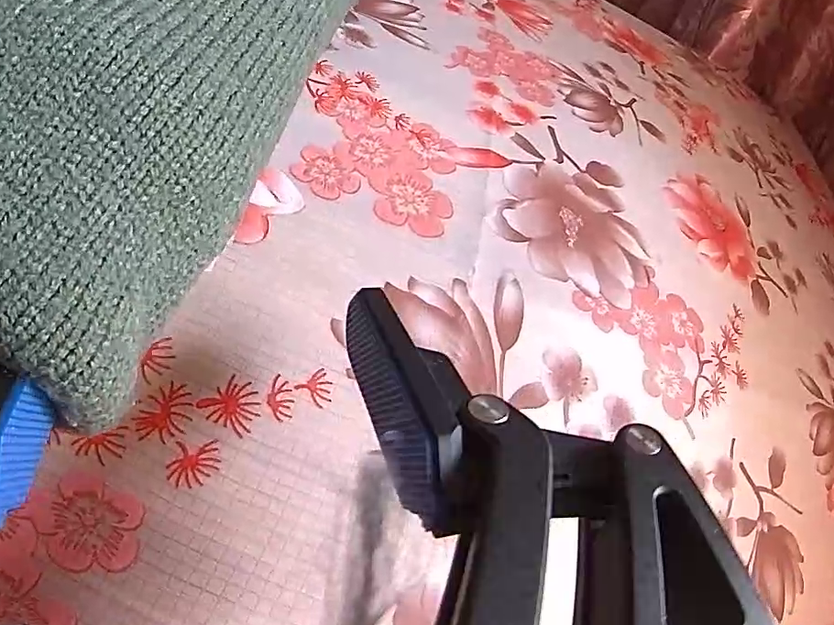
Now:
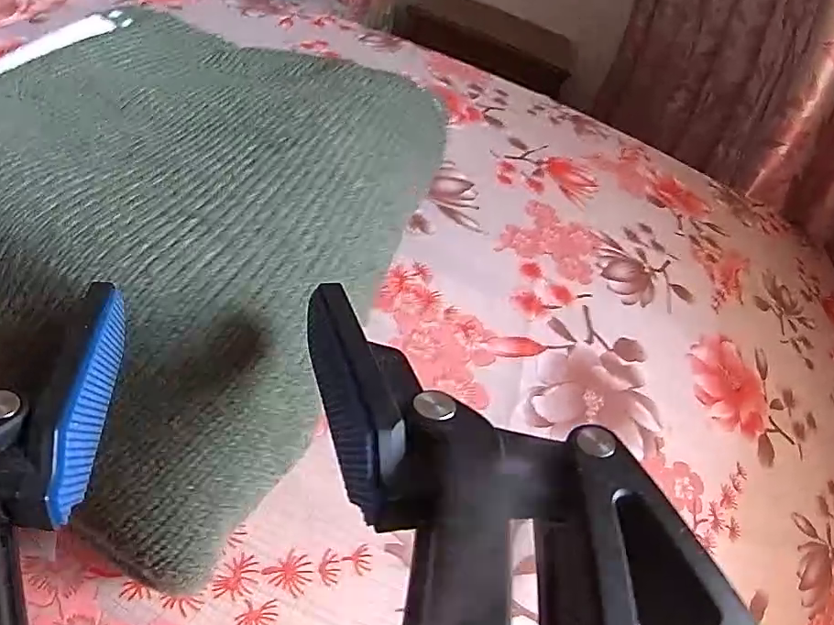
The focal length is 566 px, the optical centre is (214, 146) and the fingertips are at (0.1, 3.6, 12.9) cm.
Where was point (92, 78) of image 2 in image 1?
out of view
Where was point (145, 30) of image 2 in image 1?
out of view
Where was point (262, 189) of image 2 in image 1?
out of view
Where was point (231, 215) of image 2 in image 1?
out of view
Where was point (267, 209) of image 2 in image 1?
out of view
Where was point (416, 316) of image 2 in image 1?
[362, 121]
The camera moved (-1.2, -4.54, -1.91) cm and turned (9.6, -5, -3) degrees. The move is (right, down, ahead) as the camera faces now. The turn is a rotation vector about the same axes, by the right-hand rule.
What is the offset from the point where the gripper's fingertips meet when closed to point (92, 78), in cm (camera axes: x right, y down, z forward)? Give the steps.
Same point in image 1: out of view, so can't triangulate
Depth ≈ 23.6 cm
Right of the camera = (x − centre x) × depth ÷ focal length = (92 − 214) × 23.6 ÷ 566 = -5.1 cm
Down from the camera = (y − centre y) × depth ÷ focal length = (78 − 146) × 23.6 ÷ 566 = -2.8 cm
Offset = (right, down, depth) − fingertips = (-5.1, -2.8, 23.6) − (0.1, 3.6, 12.9) = (-5.2, -6.4, 10.7) cm
Between the fingers? no
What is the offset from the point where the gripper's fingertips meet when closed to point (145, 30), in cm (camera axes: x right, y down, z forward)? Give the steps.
Same point in image 1: out of view, so can't triangulate
Depth ≈ 28.2 cm
Right of the camera = (x − centre x) × depth ÷ focal length = (145 − 214) × 28.2 ÷ 566 = -3.4 cm
Down from the camera = (y − centre y) × depth ÷ focal length = (30 − 146) × 28.2 ÷ 566 = -5.8 cm
Offset = (right, down, depth) − fingertips = (-3.4, -5.8, 28.2) − (0.1, 3.6, 12.9) = (-3.5, -9.4, 15.3) cm
Between the fingers? no
